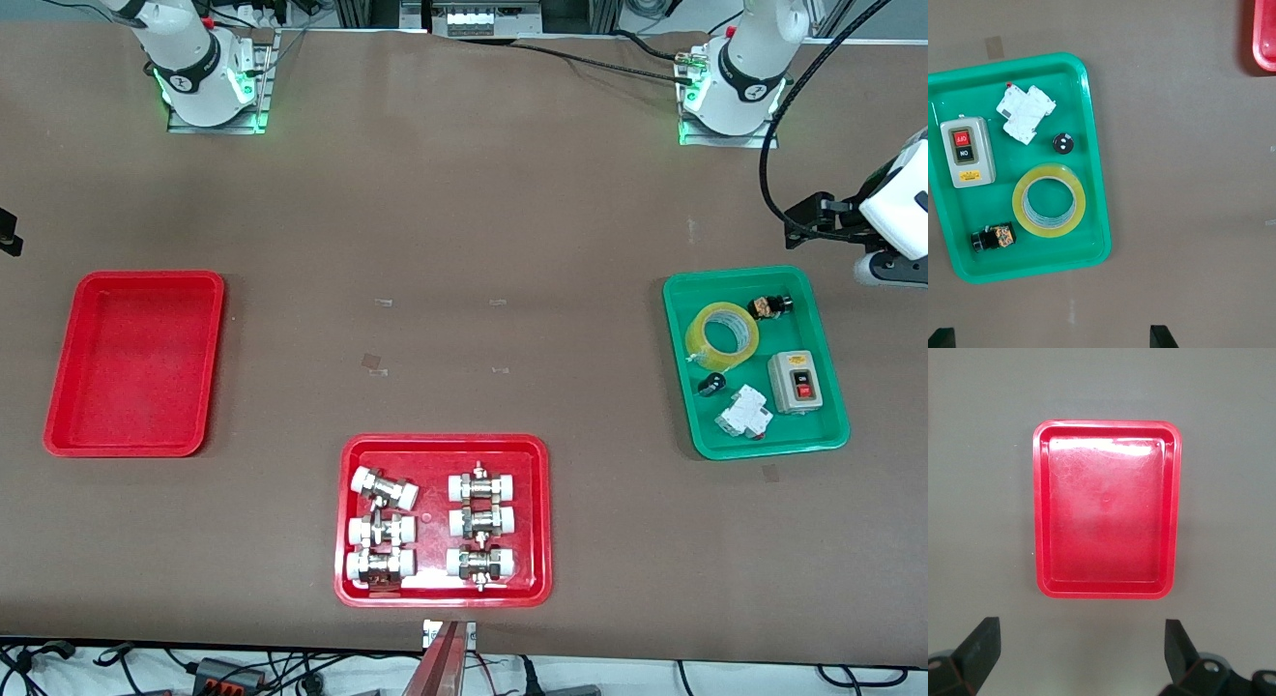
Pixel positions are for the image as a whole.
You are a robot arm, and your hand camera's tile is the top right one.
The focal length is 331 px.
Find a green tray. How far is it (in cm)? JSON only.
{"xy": [1057, 84], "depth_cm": 49.9}
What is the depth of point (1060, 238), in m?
0.57
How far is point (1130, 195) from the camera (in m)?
0.55
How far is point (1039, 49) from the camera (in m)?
0.49
